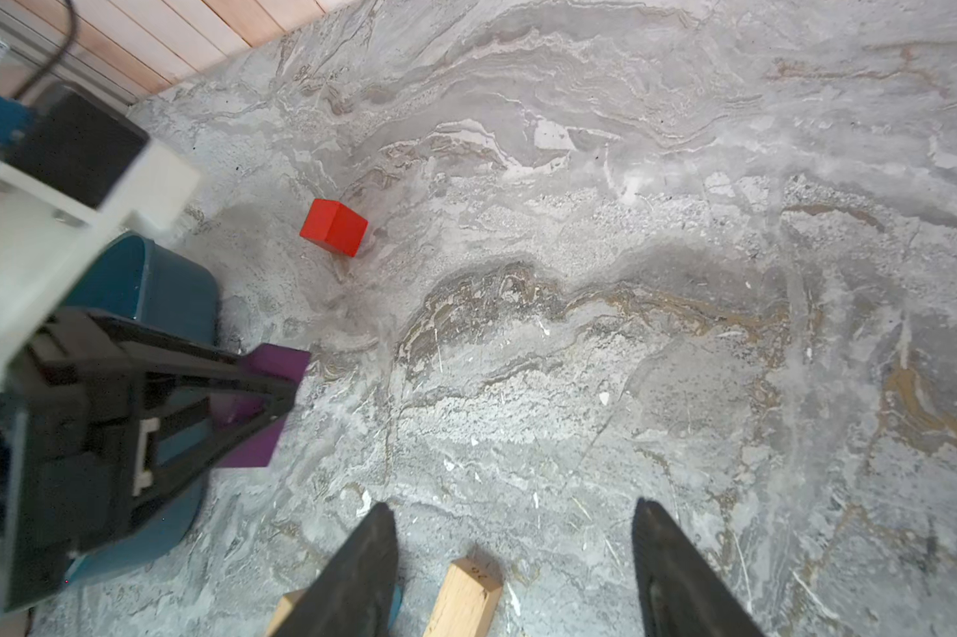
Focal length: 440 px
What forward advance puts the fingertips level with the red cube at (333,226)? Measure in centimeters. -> approximately 23 cm
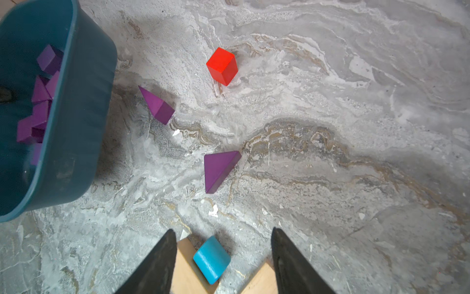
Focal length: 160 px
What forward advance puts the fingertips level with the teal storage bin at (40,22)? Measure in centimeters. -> approximately 20 cm
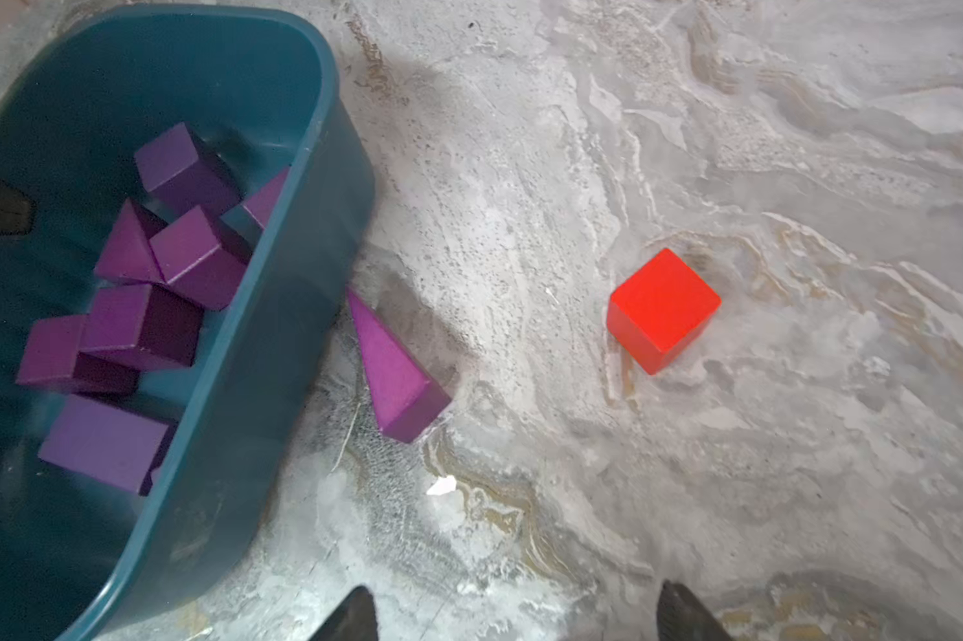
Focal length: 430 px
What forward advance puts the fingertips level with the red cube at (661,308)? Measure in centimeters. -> approximately 9 cm
